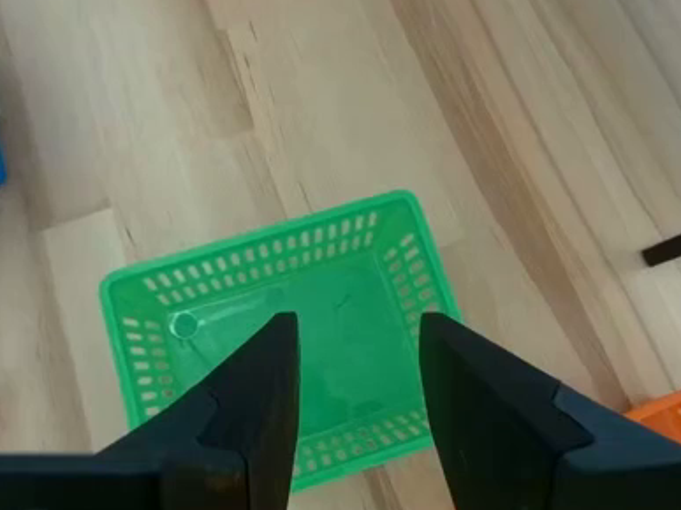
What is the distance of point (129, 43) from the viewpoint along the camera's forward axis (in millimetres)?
345

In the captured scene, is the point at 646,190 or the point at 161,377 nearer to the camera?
the point at 161,377

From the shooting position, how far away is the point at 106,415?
0.962 ft

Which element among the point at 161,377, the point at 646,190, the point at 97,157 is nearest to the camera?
the point at 161,377

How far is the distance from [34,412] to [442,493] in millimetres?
215

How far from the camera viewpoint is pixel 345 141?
1.121 feet

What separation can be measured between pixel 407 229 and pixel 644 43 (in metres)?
0.230

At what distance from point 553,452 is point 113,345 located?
0.221 meters

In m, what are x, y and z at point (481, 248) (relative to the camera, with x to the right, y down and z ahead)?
(0.081, -0.004, 0.335)

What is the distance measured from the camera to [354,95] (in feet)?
1.147

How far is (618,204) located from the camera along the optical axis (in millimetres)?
351

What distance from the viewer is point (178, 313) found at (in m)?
0.306

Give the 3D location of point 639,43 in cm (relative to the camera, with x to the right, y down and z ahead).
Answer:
(19.5, -13.9, 37.7)

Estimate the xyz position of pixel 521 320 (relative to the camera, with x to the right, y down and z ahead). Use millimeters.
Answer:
(101, 37, 328)

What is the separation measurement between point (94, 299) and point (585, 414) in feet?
0.945

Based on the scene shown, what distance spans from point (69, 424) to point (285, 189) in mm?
171

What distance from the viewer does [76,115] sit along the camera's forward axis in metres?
0.330

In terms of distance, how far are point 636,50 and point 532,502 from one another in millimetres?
388

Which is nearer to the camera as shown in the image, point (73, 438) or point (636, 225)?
point (73, 438)

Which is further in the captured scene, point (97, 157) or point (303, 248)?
point (97, 157)

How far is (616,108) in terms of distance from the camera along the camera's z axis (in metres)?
0.365

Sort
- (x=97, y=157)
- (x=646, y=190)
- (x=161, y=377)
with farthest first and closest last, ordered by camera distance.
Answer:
(x=646, y=190) → (x=97, y=157) → (x=161, y=377)

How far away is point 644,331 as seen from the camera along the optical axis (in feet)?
1.098
